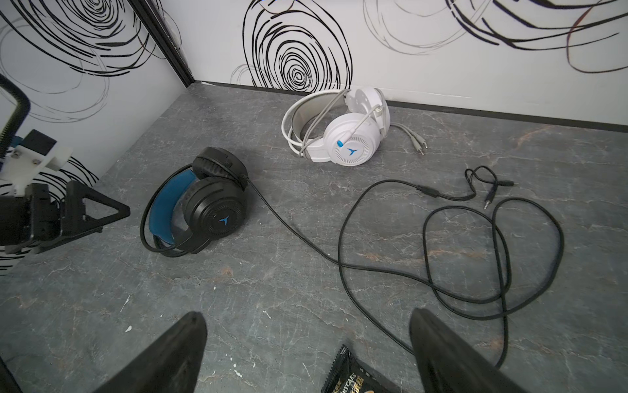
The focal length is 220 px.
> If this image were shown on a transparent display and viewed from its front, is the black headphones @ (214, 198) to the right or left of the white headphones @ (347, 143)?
left
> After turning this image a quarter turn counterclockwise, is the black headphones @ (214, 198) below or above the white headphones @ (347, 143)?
below
